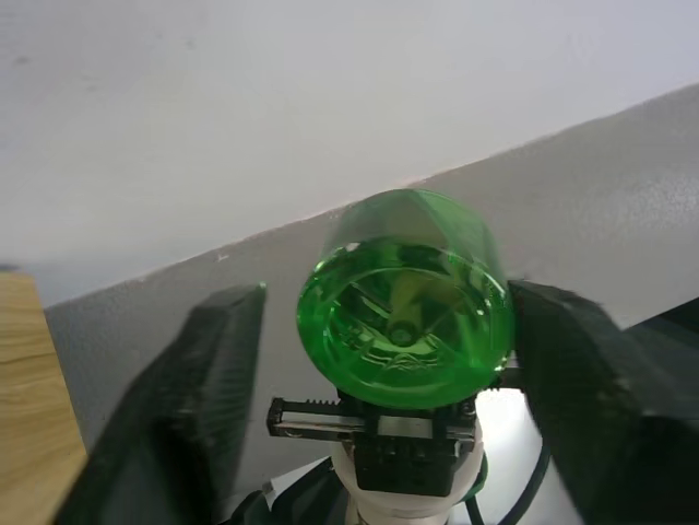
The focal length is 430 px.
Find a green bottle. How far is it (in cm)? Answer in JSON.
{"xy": [406, 319], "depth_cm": 9.3}
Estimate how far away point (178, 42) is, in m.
0.245
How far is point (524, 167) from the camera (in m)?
0.657
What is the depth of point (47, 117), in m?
0.261
